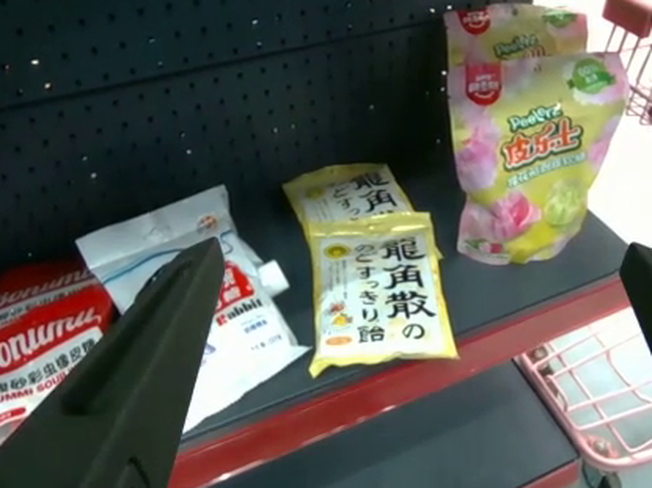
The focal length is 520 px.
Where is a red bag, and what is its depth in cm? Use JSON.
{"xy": [25, 360], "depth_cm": 42.1}
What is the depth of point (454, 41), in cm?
55.0
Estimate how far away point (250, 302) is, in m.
0.465
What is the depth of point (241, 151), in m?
0.576
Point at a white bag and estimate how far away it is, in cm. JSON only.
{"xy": [244, 349], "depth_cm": 44.5}
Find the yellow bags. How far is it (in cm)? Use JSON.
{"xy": [380, 289], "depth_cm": 49.3}
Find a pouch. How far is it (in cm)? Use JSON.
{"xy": [530, 132], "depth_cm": 47.0}
